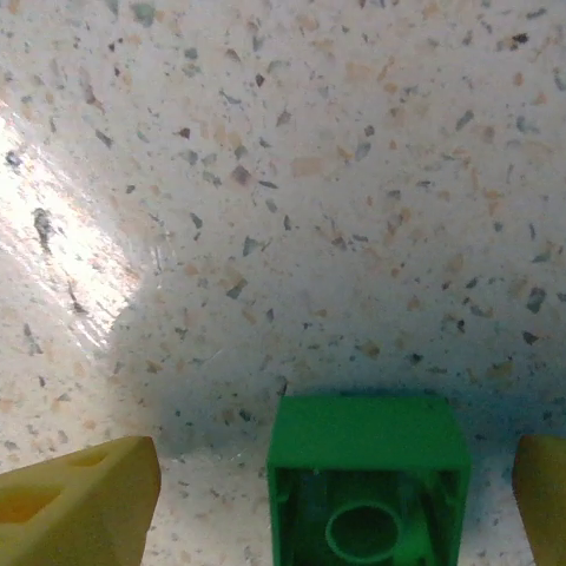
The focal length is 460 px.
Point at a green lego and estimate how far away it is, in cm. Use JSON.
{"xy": [335, 488], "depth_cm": 8.5}
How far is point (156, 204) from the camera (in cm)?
8.2
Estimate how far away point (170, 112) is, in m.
0.077
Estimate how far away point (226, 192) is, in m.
0.081
